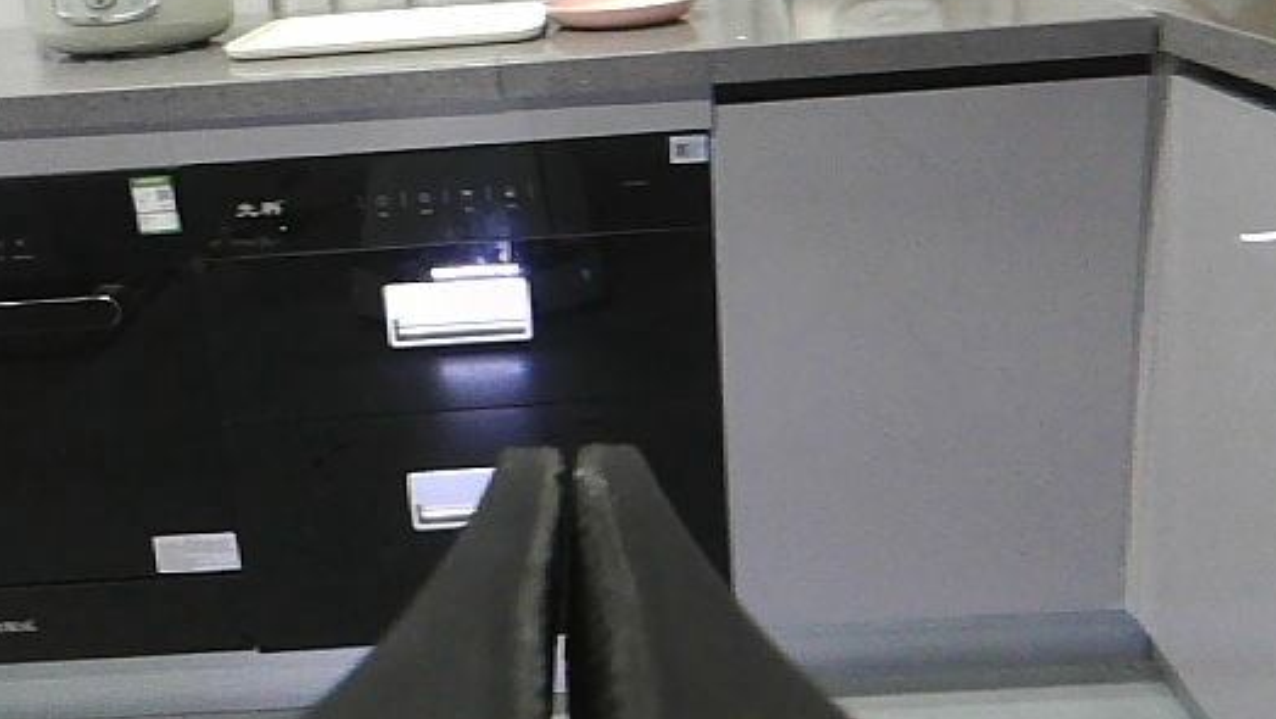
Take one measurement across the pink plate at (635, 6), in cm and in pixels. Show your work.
Actual span ≈ 17.2 cm
Edge pixels: (549, 13), (692, 2)
Span in the image = √((692 − 549)² + (13 − 2)²) = 143 px
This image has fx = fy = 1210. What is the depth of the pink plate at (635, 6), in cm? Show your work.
Distance from the camera = focal length × actual span ÷ span in the image = 1210 × 17.2 ÷ 143 = 145.5 cm
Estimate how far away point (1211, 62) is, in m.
1.15
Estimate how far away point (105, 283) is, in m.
1.36
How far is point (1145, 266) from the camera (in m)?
1.33
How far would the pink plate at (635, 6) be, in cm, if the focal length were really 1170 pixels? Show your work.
Distance from the camera = focal length × actual span ÷ span in the image = 1170 × 17.2 ÷ 143 = 140.7 cm
